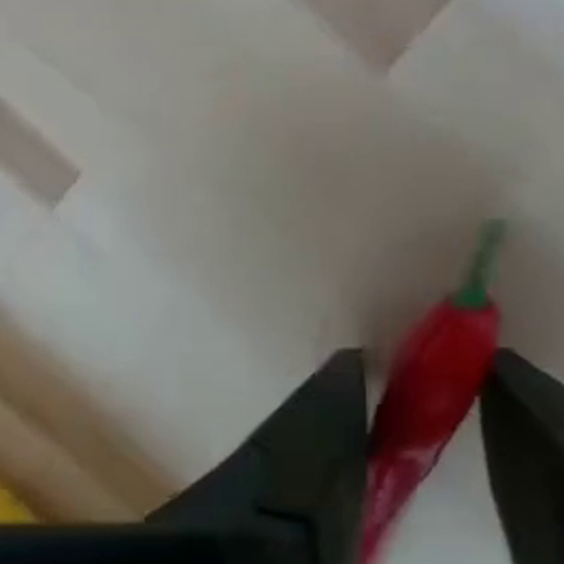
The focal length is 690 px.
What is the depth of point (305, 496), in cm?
6.2
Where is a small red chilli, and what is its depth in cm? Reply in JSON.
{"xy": [428, 388], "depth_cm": 9.8}
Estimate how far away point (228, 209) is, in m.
0.110
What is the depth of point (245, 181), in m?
0.109
